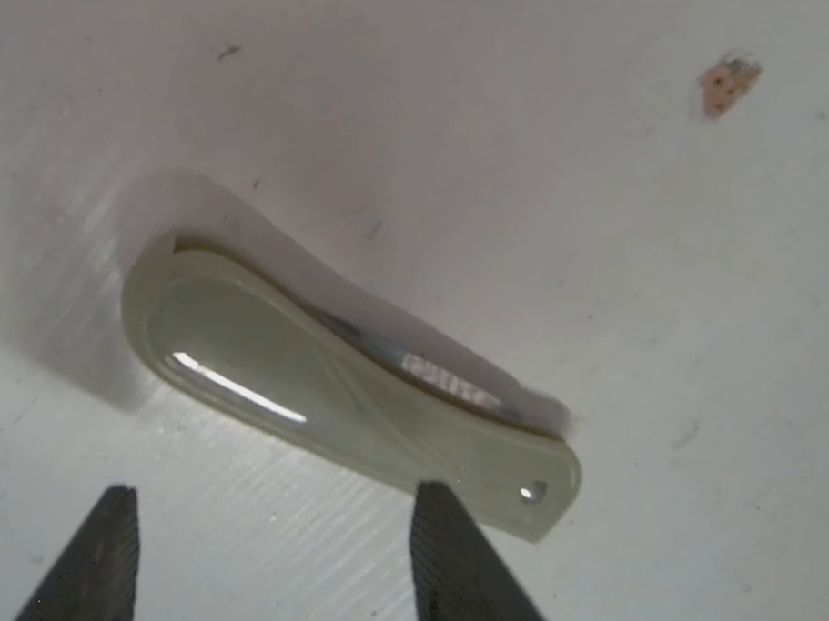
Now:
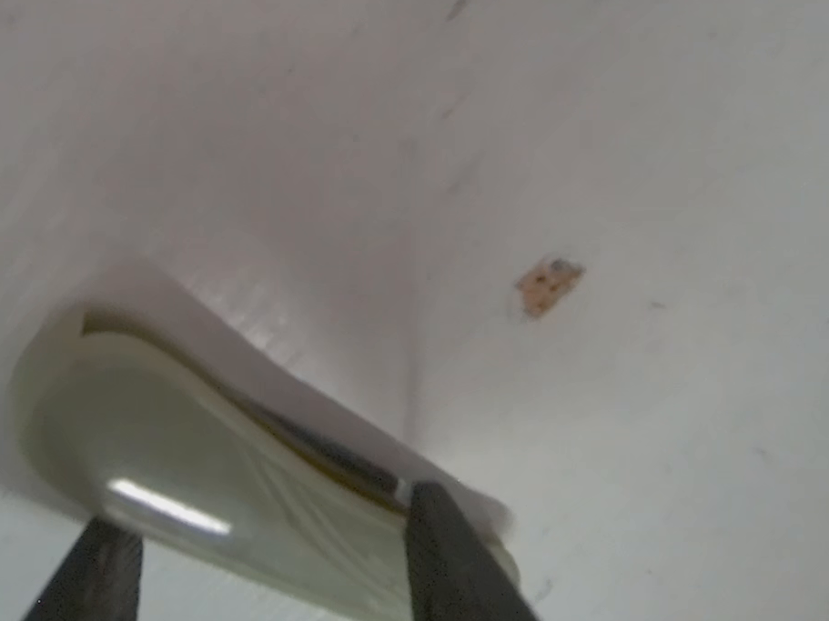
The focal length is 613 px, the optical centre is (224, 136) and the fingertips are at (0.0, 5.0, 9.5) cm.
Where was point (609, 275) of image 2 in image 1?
[782, 80]
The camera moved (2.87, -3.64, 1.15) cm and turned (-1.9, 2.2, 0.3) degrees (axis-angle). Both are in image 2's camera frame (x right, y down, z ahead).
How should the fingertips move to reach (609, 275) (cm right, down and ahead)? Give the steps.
Match in image 1: (782, 80)
Lens distortion: small
With the camera's turn undone = (782, 80) rotated by (1.9, -2.2, -0.3) degrees = (742, 59)
Disparity in y = 59 − 275 = -216 px
Pixels from centre = 59 − 136 = -77 px
Depth = (focal length × move down − pixels from centre × move ahead) ÷ disparity = (613 × (-3.64) − (-77) × 1.15) ÷ (-216) = (-2231.32 − (-88.55)) ÷ (-216) = -2142.77 ÷ (-216) = 9.9 cm
Right of the camera = (x − centre x) × depth ÷ focal length = (609 − 224) × 9.9 ÷ 613 = 6.2 cm
Down from the camera = (y − centre y) × depth ÷ focal length = (275 − 136) × 9.9 ÷ 613 = 2.2 cm
Offset = (right, down, depth) − fingertips = (6.2, 2.2, 9.9) − (0.0, 5.0, 9.5) = (6.2, -2.8, 0.4) cm
If I closed now, would that point be between the fingertips? no
